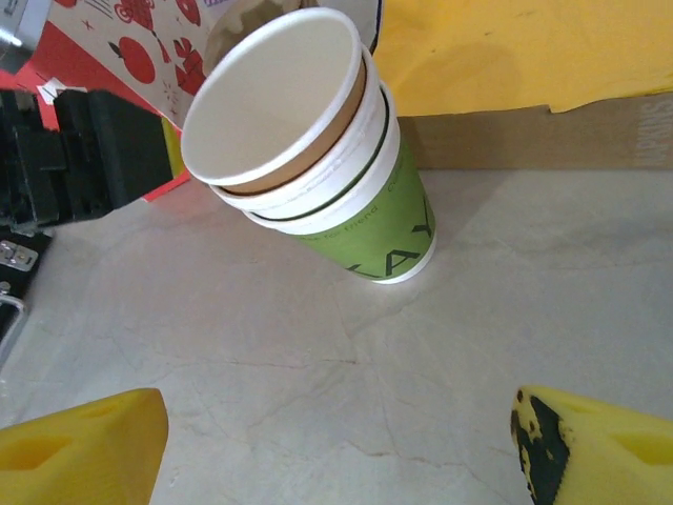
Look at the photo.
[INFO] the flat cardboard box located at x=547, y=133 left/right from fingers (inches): 4.4 right
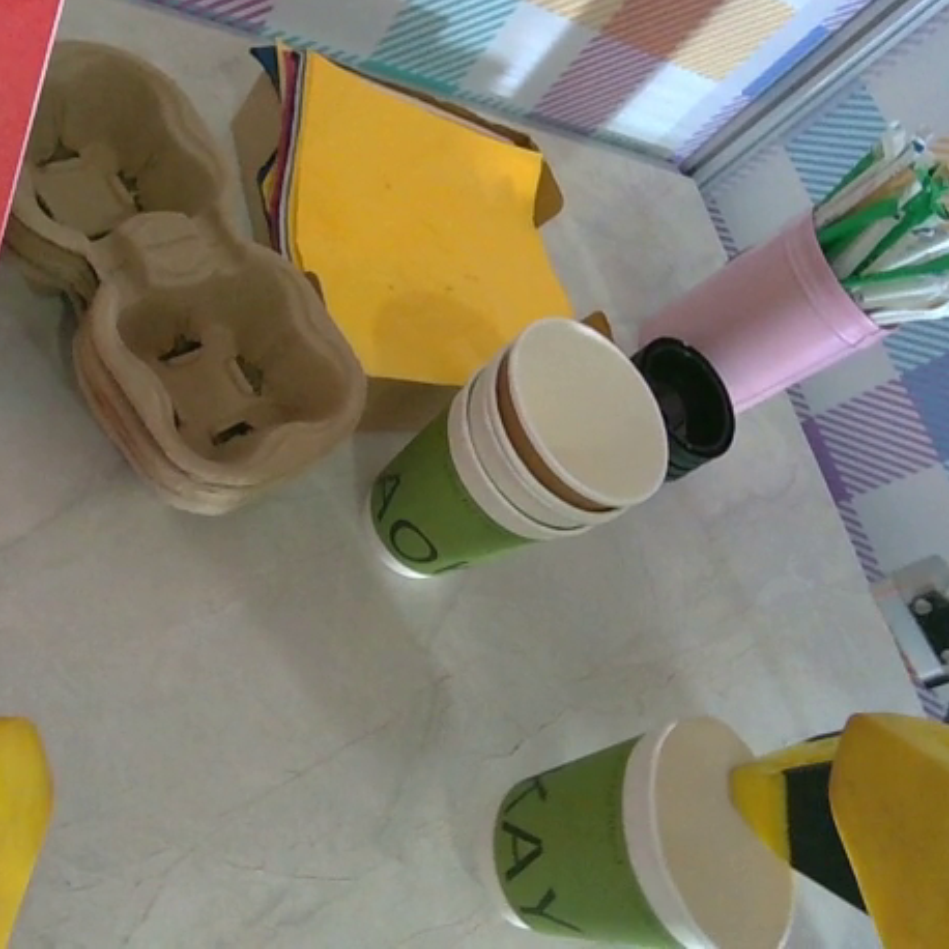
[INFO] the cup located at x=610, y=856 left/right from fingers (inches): 2.6 right
